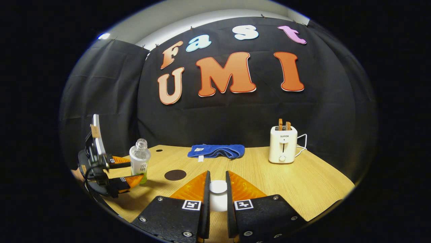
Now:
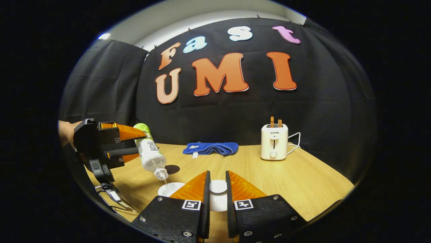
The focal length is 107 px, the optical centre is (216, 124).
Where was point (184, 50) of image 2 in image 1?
[187, 49]
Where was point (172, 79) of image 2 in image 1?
[175, 78]
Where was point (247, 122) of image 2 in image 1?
[255, 123]
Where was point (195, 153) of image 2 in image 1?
[201, 156]
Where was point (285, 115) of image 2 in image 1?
[293, 117]
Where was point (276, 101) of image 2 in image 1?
[284, 102]
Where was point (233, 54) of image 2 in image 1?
[239, 53]
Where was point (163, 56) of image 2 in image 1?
[165, 55]
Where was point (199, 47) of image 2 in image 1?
[203, 45]
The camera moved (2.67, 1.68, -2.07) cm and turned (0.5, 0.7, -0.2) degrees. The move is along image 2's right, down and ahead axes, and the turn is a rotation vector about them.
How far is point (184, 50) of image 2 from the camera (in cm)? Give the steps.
In image 1: (187, 49)
Lens distortion: too large to triangulate
Depth by eye ≈ 61.4 cm
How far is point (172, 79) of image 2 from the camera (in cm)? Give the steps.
In image 1: (175, 78)
Lens distortion: too large to triangulate
Depth by eye ≈ 66.1 cm
